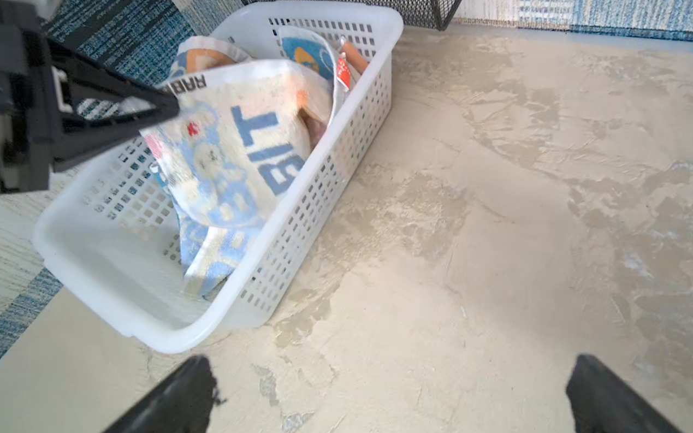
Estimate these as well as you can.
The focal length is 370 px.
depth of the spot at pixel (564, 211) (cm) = 31
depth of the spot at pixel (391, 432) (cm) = 29
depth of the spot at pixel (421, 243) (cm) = 35
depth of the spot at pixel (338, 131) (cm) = 31
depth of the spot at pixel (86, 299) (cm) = 32
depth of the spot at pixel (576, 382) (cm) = 9
